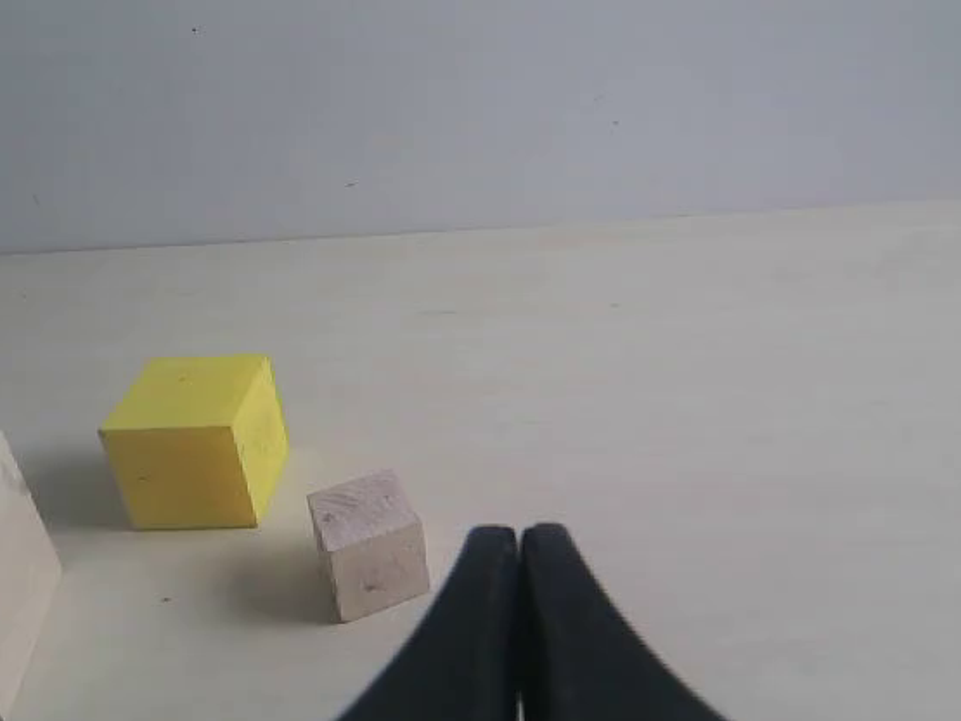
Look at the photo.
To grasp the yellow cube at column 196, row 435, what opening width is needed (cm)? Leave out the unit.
8.4
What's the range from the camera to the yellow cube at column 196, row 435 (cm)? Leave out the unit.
37.7
